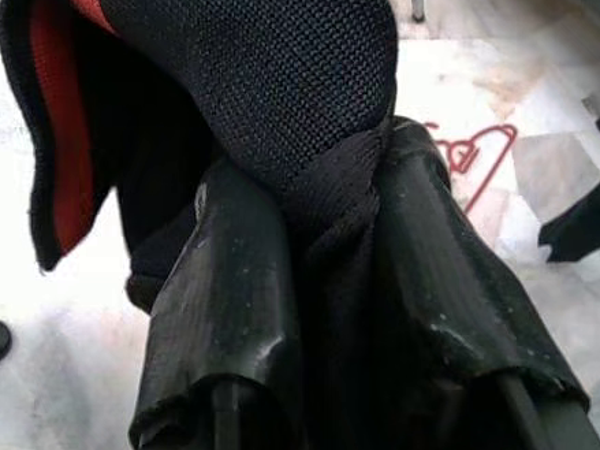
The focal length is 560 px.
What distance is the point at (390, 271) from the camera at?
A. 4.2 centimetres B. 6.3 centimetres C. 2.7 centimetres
B

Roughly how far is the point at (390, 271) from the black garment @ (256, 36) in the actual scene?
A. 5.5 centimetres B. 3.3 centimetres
B

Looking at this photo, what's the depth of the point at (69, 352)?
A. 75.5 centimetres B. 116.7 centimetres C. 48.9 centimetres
A

